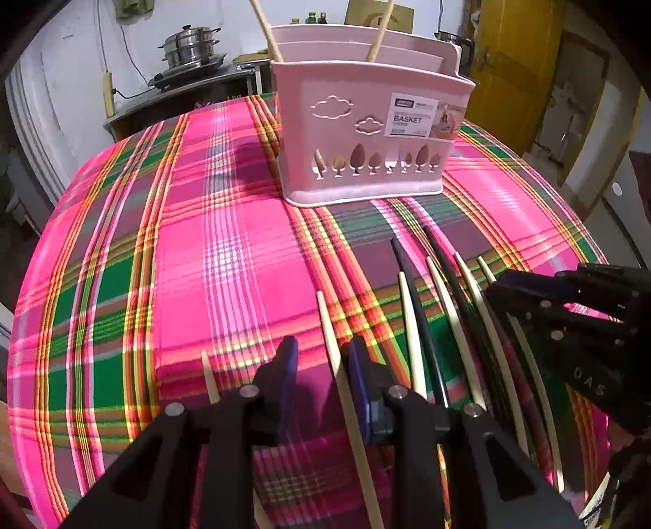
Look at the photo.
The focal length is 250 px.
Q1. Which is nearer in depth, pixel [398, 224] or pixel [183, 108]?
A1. pixel [398, 224]

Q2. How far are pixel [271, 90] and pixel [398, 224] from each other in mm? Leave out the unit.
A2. 1325

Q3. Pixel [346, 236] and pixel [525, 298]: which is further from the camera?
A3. pixel [346, 236]

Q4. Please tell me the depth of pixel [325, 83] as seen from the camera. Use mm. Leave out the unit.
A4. 111

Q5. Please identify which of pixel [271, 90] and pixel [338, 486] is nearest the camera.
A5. pixel [338, 486]

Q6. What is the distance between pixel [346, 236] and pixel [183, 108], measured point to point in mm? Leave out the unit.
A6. 1247

